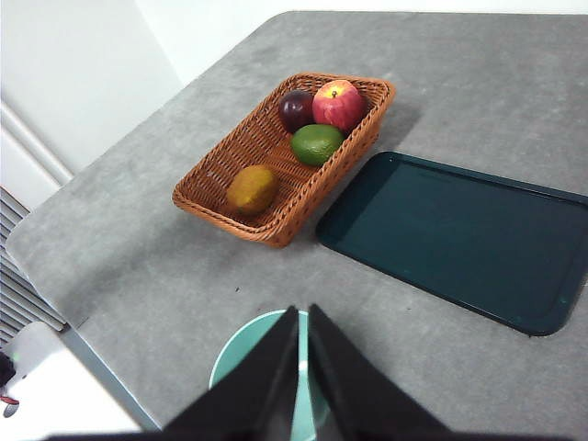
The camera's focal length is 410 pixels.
Q: Taking the gripper as zero, is the golden oval fruit at (253, 187)'s sideways error toward the camera's right or left?
A: Left
Q: Would a gripper nudging the dark tray at (458, 241) straight to the image's vertical midline push it left or right?
A: Left
